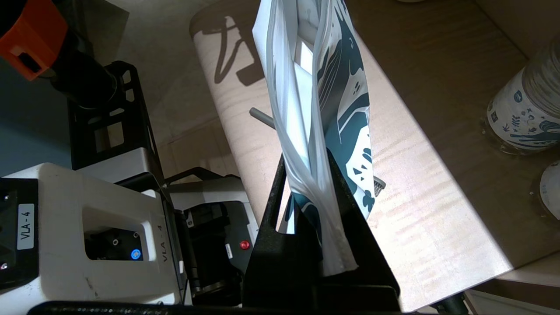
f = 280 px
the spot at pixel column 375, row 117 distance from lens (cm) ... 33.0
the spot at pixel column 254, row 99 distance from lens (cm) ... 35.9
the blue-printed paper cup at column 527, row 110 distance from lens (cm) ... 23.5
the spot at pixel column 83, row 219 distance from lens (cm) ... 34.1
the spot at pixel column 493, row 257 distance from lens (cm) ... 25.7
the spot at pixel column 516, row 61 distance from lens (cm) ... 32.1
